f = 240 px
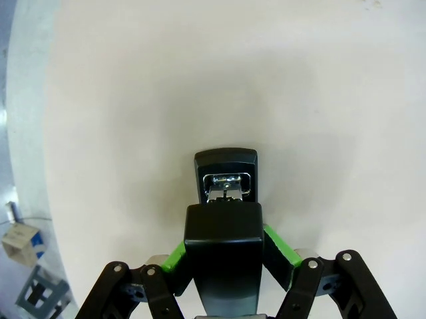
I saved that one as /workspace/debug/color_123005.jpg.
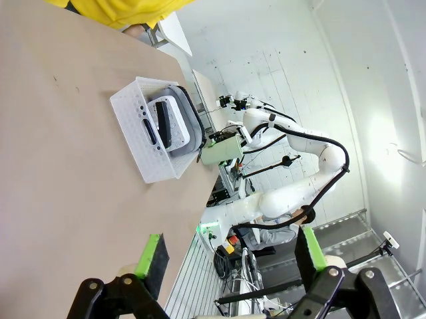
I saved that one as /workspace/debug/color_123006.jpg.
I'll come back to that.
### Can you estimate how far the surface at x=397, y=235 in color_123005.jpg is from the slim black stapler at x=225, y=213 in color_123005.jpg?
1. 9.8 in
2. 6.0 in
2

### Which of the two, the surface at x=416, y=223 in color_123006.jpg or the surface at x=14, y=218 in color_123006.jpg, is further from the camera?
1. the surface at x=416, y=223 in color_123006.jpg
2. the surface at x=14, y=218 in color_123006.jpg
1

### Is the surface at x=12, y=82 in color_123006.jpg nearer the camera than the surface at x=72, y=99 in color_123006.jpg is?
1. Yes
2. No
1

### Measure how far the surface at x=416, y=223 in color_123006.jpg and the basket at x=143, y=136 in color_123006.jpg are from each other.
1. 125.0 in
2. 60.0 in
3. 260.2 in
1

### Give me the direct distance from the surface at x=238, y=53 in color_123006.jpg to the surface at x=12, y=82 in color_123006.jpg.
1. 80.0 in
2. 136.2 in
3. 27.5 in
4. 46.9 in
2

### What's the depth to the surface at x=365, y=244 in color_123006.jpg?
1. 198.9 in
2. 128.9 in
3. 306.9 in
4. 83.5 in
2

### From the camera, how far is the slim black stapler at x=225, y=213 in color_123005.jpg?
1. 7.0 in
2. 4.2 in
2

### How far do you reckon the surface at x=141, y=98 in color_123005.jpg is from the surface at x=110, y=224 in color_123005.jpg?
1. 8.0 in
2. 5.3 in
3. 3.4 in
3

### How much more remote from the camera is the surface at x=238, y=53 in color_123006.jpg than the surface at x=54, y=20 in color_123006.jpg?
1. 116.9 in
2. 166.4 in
1

